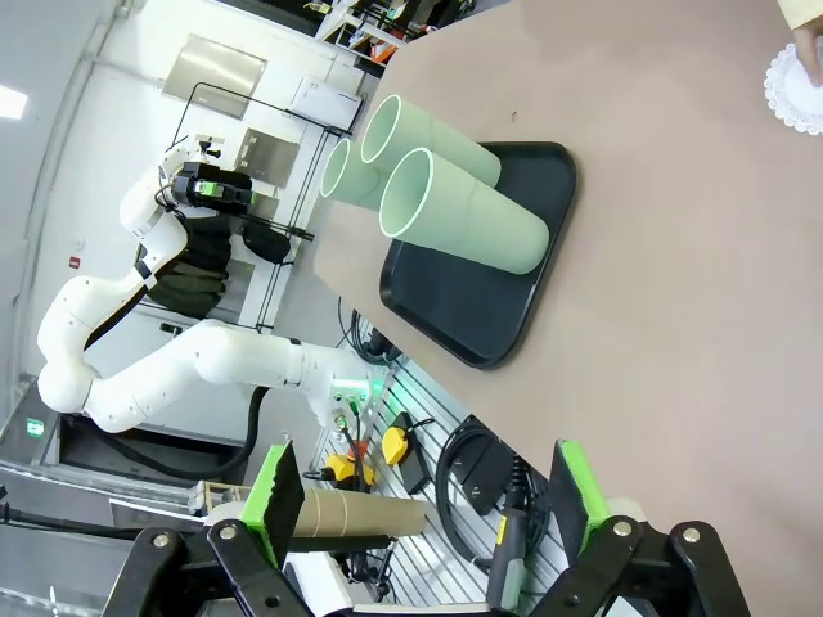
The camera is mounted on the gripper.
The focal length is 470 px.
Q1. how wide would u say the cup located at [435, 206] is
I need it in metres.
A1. 0.072

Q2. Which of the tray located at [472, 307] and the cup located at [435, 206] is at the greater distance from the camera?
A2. tray

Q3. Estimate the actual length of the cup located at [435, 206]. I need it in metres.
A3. 0.169

